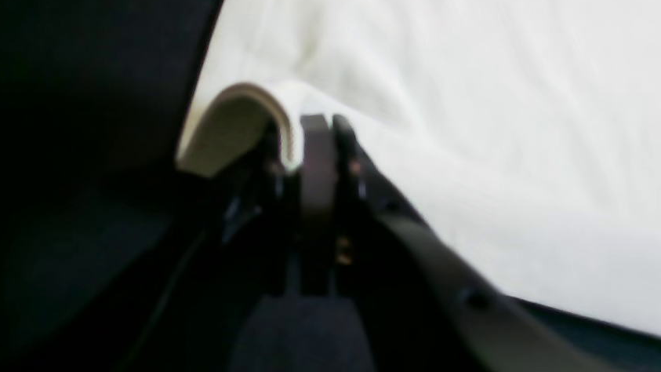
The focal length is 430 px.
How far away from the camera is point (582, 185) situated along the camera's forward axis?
229 mm

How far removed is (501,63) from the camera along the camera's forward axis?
0.737ft

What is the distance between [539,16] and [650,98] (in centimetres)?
8.7

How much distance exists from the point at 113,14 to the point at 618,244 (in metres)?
0.263

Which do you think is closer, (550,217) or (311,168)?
(311,168)

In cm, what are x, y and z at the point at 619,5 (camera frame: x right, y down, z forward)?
(18.0, -11.3, 26.9)

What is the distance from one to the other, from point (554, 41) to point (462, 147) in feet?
0.316

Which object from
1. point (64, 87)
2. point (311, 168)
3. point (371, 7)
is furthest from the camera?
point (371, 7)

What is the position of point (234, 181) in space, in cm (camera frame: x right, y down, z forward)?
(-2.1, -0.1, 9.1)

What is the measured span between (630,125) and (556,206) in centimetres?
8.0

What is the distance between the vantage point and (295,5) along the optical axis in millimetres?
186

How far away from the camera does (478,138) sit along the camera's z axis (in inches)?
8.28

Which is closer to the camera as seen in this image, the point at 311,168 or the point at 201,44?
the point at 311,168

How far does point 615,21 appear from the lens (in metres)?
0.265

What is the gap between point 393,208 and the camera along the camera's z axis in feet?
0.290

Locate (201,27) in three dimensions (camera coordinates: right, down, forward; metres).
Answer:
(-0.053, -0.065, 0.168)

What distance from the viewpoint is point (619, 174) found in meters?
0.240

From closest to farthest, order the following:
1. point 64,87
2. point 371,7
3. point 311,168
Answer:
point 311,168 → point 64,87 → point 371,7

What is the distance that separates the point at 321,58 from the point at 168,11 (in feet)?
0.219

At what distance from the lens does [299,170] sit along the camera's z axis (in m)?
0.101

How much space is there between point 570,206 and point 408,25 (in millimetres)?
122

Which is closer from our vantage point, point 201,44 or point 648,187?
point 201,44

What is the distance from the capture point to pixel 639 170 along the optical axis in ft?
0.809
